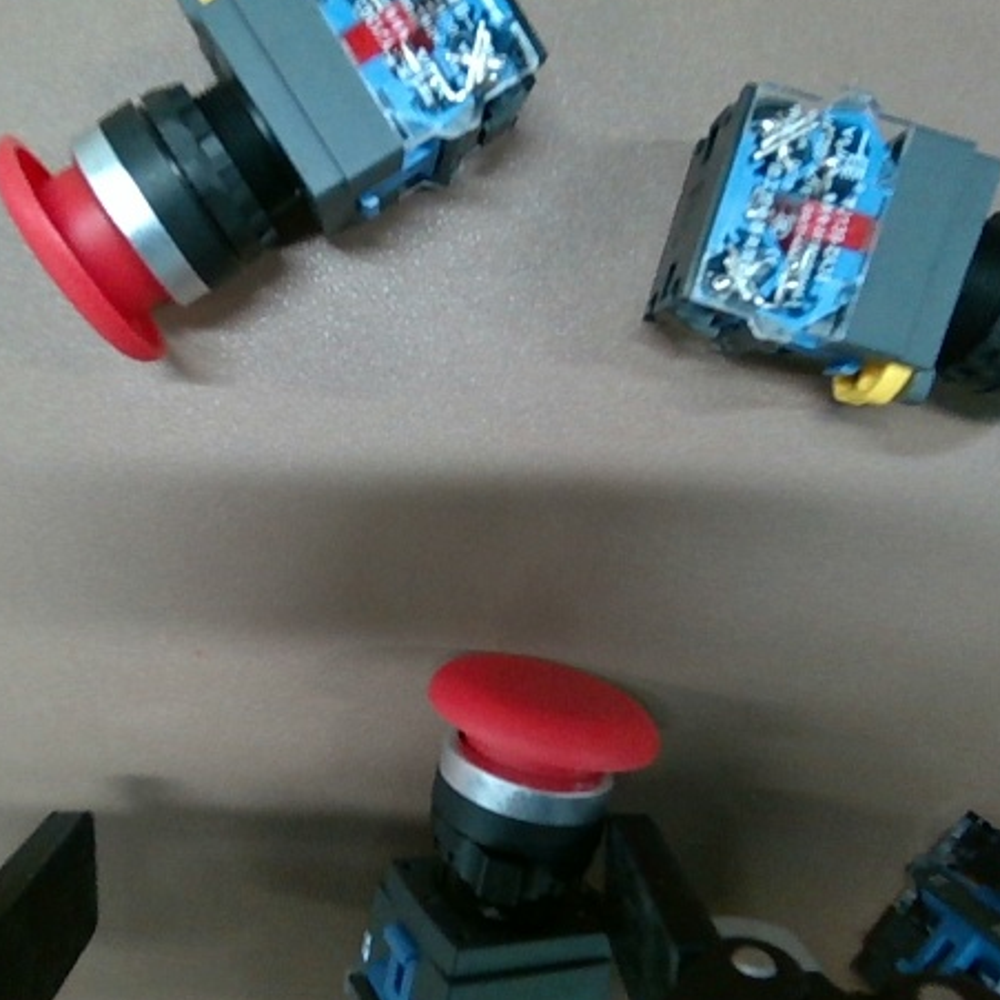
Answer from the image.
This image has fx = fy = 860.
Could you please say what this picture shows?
It shows several push-button switch assemblies, some with red mushroom-shaped caps, on a plain brownish-grey surface, with dark gripper parts at the bottom.
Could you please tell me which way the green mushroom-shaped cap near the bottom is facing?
That cap is red, and it faces upwards in the photo.
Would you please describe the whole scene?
Several switch assemblies with dark grey and blue bodies are spread out on a plain brownish-grey surface, and some are cut off by the photo's edges. Two have visible red mushroom-shaped caps, one at the upper left and one near the bottom between dark gripper fingers. Soft shadows fall across the surface.
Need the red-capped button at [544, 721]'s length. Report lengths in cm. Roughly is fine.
4
